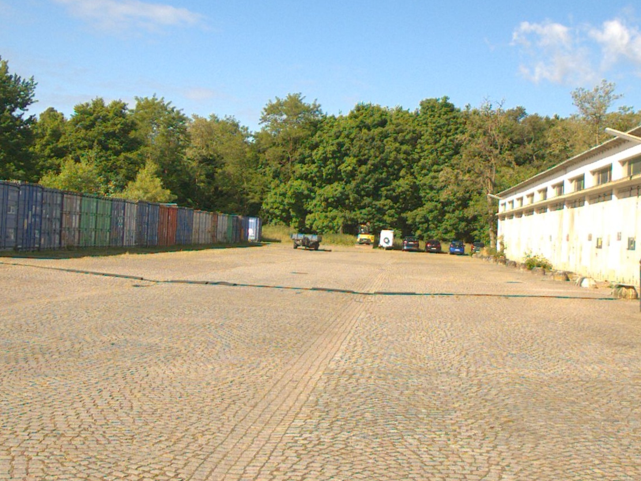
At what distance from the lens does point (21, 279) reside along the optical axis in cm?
2266

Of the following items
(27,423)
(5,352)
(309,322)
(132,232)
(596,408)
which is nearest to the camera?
(27,423)

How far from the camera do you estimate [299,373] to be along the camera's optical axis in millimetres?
10453

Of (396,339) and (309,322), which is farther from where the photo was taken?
(309,322)

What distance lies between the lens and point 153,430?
6878 mm

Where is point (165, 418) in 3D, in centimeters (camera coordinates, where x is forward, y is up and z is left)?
(731, -134, 122)

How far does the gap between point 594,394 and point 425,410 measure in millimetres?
2145

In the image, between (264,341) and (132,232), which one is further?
(132,232)

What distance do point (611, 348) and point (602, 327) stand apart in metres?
3.59

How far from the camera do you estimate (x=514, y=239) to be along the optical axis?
245 ft

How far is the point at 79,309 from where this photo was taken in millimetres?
16072

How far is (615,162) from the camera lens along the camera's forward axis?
38.8 metres

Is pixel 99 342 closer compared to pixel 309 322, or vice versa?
pixel 99 342

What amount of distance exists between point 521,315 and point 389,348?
7485mm

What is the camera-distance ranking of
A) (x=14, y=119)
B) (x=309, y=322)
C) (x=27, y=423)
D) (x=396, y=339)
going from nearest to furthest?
(x=27, y=423)
(x=396, y=339)
(x=309, y=322)
(x=14, y=119)

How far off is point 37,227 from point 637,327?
87.1ft

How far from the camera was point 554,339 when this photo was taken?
49.0 ft

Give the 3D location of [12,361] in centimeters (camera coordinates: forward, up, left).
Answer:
(947, -119, 316)

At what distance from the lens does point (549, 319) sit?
62.0 feet

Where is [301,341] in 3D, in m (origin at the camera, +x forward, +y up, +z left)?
(13.28, -1.37, 0.28)

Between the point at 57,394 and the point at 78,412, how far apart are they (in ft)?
2.68

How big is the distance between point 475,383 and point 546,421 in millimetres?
2200

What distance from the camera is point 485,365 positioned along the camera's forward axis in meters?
11.6
